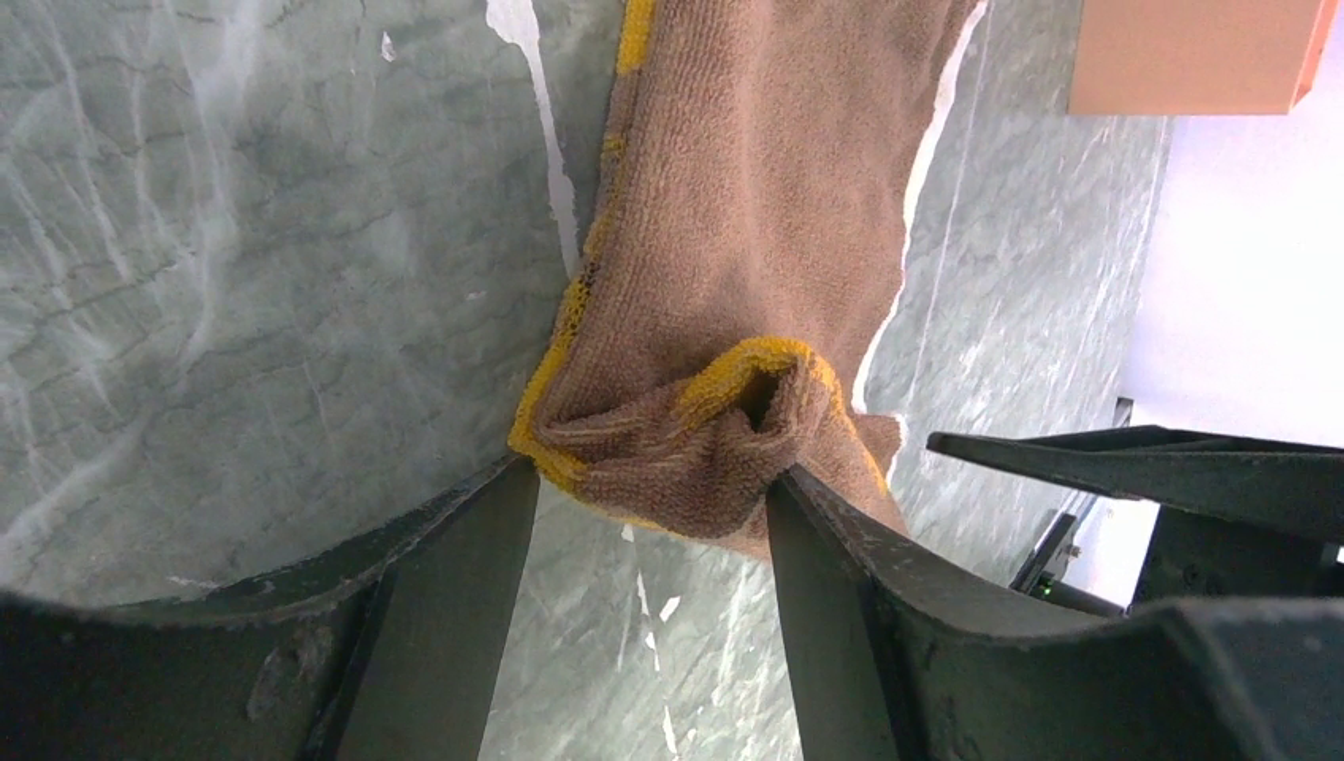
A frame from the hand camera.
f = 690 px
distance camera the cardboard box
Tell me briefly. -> The cardboard box sits about 0.310 meters away.
